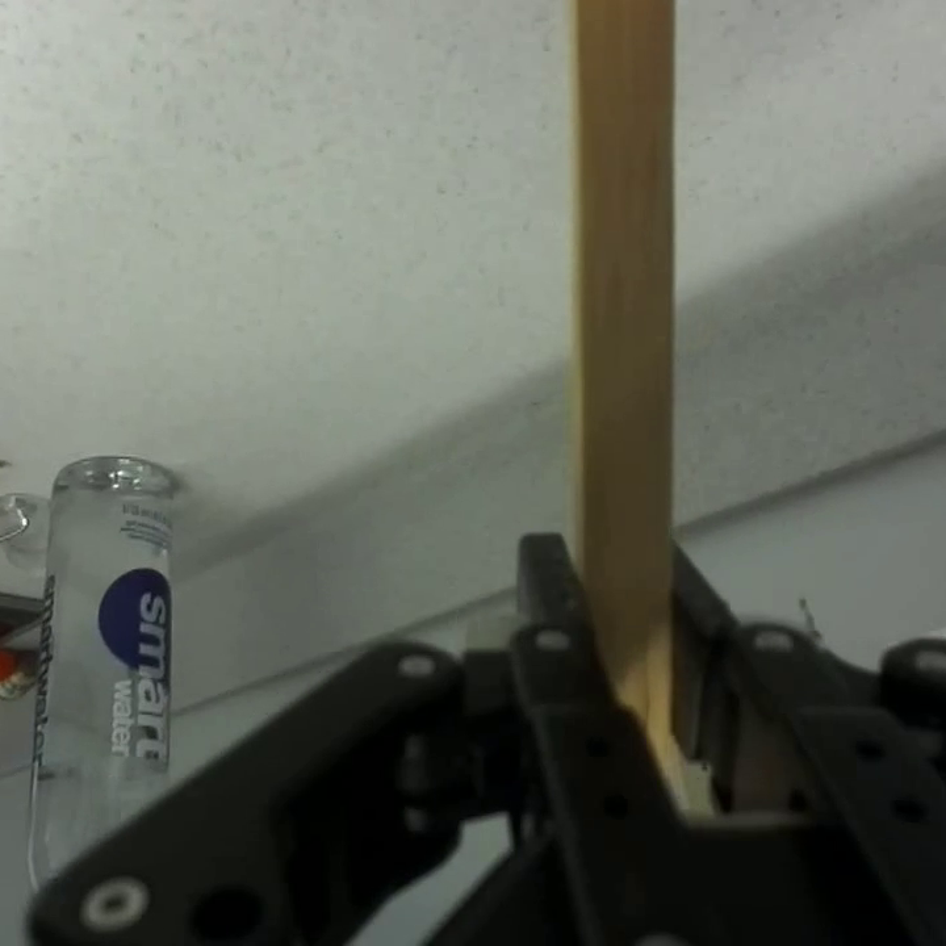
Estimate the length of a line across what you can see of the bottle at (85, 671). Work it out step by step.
True size: about 7.0 cm
Endpoints: (38, 670), (169, 675)
Apparent size = sqrt((169 - 38)^2 + (675 - 670)^2) = 131 px
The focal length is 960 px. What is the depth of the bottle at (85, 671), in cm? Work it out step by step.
Distance = focal length * true size / apparent size = 960 * 7.0 / 131 = 51.3 cm
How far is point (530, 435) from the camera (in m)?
0.571
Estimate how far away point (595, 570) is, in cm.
14.0
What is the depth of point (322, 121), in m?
0.369
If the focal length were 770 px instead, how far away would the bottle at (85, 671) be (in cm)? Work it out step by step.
Distance = focal length * true size / apparent size = 770 * 7.0 / 131 = 41.1 cm
